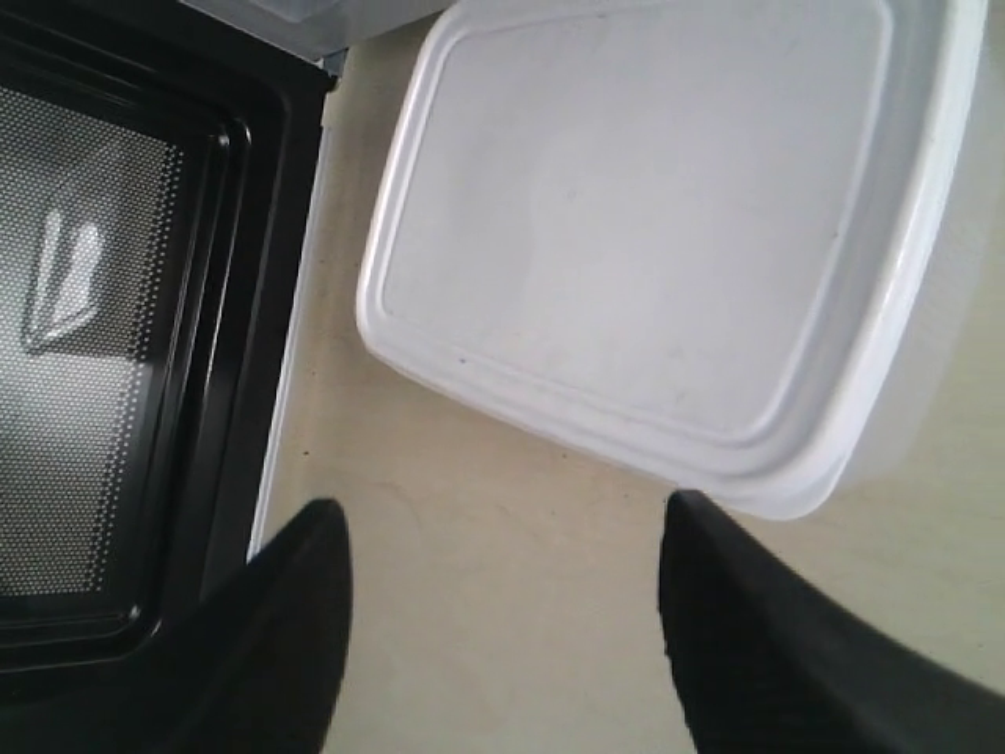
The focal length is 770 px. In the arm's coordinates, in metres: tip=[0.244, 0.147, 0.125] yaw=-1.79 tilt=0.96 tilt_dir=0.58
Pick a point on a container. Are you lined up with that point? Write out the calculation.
Container: pixel (643, 237)
Where the gripper would land if it went straight down: (844, 554)
Offset right in the image ≈ -0.025 m
Offset up in the image ≈ 0.083 m
Image right, in the arm's axes = (cos(yaw), sin(yaw)) = (cos(-1.79), sin(-1.79)) = (-0.217, -0.976)
Image up, in the arm's axes = (-sin(yaw), cos(yaw)) = (0.976, -0.217)
Move = offset right × image right + offset up × image up = -0.025 × (-0.217, -0.976) + 0.083 × (0.976, -0.217) = (0.086, 0.006) m
New position = tip + move = (0.244, 0.147) + (0.086, 0.006) = (0.330, 0.153) m
Distance to move = √(0.086² + 0.006²) = 0.086 m
Lined up (within 0.02 m)? 0.086 ≥ 0.02, so no
